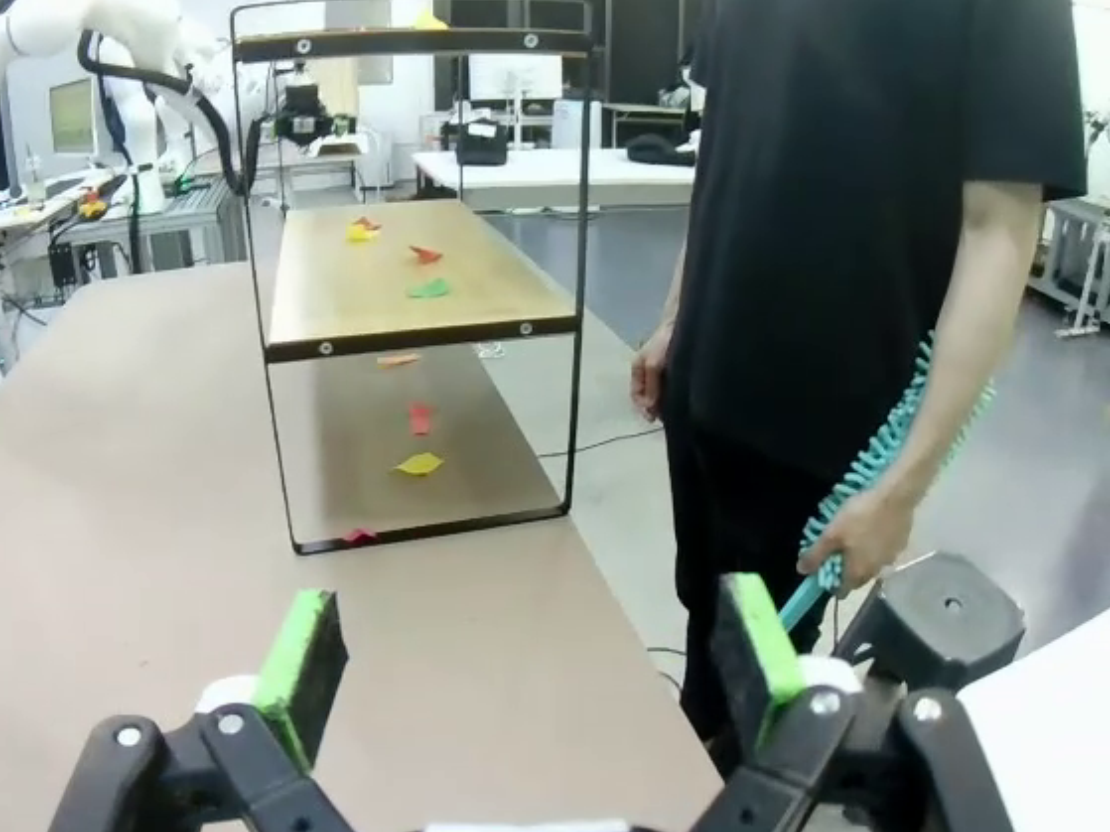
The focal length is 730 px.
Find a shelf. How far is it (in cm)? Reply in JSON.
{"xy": [419, 314], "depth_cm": 44.8}
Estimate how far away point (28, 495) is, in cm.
59.0
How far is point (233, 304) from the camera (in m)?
1.004
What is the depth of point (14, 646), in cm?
41.5
